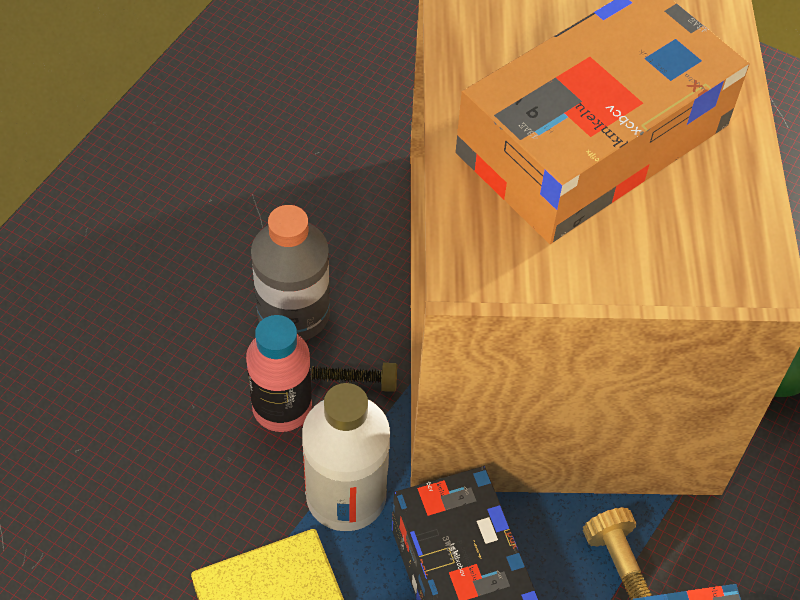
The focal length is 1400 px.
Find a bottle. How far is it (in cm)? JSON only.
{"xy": [346, 459], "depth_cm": 96.1}
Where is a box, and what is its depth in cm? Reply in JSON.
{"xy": [597, 110], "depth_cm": 87.1}
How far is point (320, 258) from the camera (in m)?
1.07
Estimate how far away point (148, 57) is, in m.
2.38
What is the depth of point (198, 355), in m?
1.13
